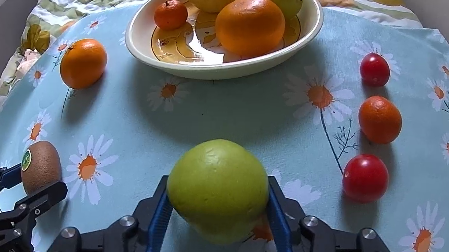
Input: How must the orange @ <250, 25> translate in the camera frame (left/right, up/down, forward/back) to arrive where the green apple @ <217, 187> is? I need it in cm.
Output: 2.4 cm to the left, 10.0 cm down and 5.1 cm back
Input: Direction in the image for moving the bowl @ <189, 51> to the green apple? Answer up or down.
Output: down
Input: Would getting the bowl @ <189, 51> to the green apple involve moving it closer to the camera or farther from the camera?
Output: closer
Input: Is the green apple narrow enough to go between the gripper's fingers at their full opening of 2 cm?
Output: nope
